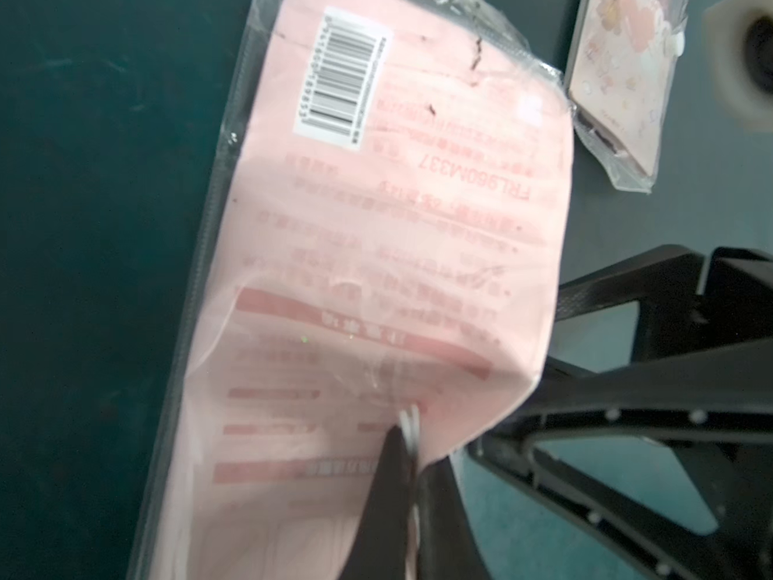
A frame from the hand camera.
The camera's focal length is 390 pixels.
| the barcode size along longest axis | 0.03 m |
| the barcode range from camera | 0.09 m |
